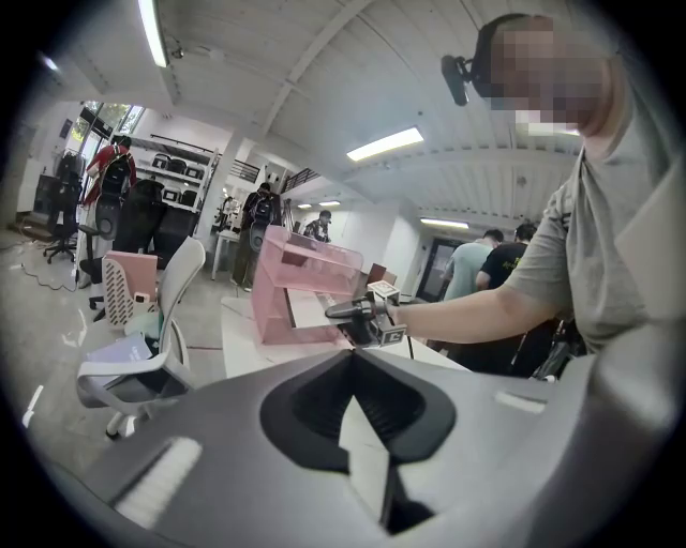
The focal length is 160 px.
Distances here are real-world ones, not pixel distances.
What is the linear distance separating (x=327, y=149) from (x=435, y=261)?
13.960 ft

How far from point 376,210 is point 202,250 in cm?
424.1

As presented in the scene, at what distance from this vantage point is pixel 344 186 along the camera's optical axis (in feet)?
11.987

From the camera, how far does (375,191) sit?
392.0cm

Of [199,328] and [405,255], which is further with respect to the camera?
[405,255]

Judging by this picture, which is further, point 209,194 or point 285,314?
point 209,194

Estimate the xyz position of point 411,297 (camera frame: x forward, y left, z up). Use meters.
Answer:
(4.952, -2.071, -0.830)

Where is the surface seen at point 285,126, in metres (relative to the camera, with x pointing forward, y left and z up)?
(2.197, 1.085, 2.580)

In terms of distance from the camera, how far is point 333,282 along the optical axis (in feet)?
1.386

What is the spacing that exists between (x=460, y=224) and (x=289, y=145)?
12.803 feet

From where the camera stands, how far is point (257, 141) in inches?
92.78

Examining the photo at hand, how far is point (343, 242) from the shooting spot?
4.887 metres

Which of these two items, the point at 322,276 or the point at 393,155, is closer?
the point at 322,276

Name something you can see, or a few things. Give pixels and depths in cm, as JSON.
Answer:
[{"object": "organizer", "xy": [288, 274], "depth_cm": 34.7}]

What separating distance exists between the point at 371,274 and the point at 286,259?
12.397ft

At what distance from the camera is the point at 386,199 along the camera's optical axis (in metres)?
3.967

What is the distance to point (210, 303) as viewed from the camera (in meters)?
1.564

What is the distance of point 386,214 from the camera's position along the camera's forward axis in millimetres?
3937
